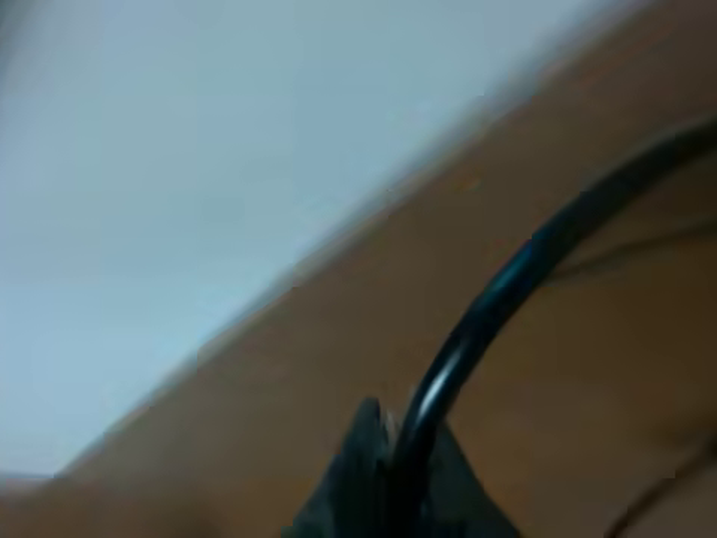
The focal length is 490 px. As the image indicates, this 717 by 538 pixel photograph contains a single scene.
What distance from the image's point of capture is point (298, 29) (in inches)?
16.35

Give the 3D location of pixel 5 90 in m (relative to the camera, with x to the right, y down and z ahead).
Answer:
(-0.299, -0.151, 0.423)

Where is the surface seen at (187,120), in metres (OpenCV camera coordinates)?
(-0.160, -0.140, 0.463)

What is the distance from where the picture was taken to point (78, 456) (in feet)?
3.098

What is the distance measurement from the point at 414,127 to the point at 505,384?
278 millimetres

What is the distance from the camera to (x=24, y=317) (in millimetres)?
635

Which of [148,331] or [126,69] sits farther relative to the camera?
[148,331]

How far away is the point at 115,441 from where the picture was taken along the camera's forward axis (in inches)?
33.48

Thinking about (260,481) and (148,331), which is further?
(148,331)

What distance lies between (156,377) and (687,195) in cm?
75.0

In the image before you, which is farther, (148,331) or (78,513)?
(78,513)

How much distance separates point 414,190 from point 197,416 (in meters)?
0.436

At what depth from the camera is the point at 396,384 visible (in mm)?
451

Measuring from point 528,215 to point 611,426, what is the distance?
18.3 centimetres

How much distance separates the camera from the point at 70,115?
44.5 centimetres

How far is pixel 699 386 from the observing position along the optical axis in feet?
0.923

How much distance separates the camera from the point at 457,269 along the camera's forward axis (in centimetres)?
44.8

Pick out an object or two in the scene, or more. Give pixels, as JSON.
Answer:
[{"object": "thick black wire", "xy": [538, 262]}]
